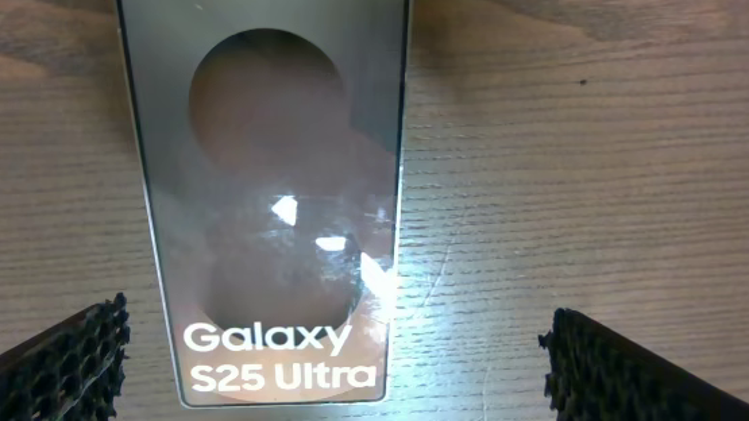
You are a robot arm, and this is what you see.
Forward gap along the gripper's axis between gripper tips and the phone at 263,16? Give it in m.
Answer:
0.052 meters
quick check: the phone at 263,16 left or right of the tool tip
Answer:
Left
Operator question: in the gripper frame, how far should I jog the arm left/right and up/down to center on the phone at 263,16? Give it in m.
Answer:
Left by 0.021 meters and up by 0.060 meters
